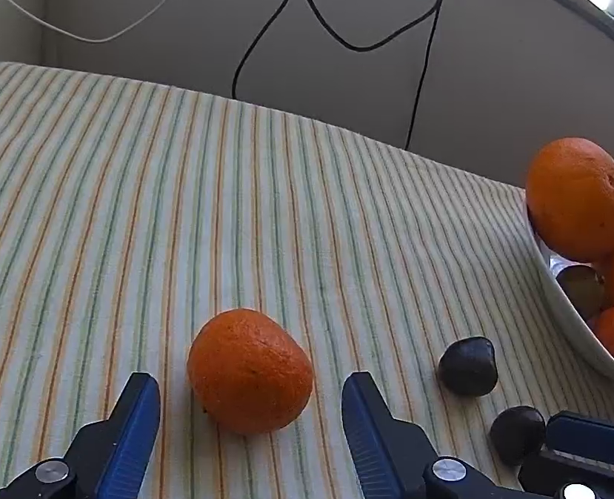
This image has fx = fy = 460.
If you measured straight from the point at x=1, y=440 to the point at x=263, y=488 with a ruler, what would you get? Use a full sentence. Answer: The estimated distance from the point at x=263, y=488 to the point at x=1, y=440 is 7.9 cm.
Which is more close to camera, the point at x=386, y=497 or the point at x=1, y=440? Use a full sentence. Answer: In the depth comparison of the point at x=386, y=497 and the point at x=1, y=440, the closer one is the point at x=386, y=497.
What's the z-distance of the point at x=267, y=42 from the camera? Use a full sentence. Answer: Measured from the camera, the point at x=267, y=42 is 41.9 cm away.
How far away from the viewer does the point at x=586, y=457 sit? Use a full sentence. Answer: The estimated depth of the point at x=586, y=457 from the camera is 14.7 cm.
